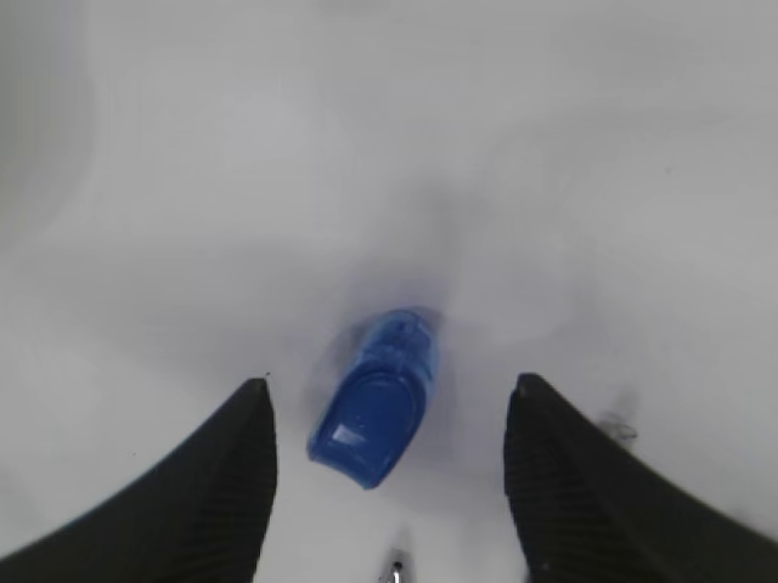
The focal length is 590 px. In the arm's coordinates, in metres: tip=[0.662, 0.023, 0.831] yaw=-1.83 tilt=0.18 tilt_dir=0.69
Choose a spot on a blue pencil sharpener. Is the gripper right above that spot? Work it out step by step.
Blue pencil sharpener: pixel (378, 396)
Going straight down, the gripper lands at: (388, 384)
Gap right in the picture ≈ -0.001 m
Gap up in the picture ≈ -0.002 m
Picture right, in the arm's axes = (cos(yaw), sin(yaw)) = (cos(-1.83), sin(-1.83)) = (-0.256, -0.967)
Picture up, in the arm's axes = (-sin(yaw), cos(yaw)) = (0.967, -0.256)
Move = gap right * picture right + gap up * picture up = -0.001 * (-0.256, -0.967) + (-0.002) * (0.967, -0.256) = (-0.002, 0.001) m
New position = tip + move = (0.662, 0.023) + (-0.002, 0.001) = (0.660, 0.024) m
Length of the move = sqrt((-0.002)^2 + 0.001^2) = 0.002 m
Lined up (within 0.02 m)? 0.002 < 0.02, so yes
